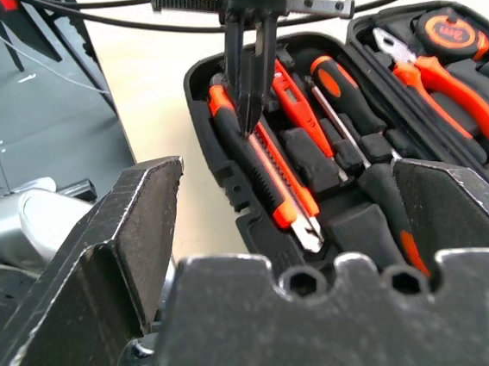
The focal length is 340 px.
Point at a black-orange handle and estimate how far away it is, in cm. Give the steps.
Position in the image: (338, 100)
Opposite edges: (335, 106), (359, 89)
Size in the image = √((359 − 335)² + (106 − 89)²) = 29 px
True size ≈ 2.2 cm
Distance = focal length × true size / size in the image = 340 × 2.2 / 29 = 25.8 cm
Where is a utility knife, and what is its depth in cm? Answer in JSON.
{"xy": [264, 168], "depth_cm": 21.9}
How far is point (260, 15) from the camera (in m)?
0.185
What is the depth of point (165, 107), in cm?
28.0
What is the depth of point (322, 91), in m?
0.270
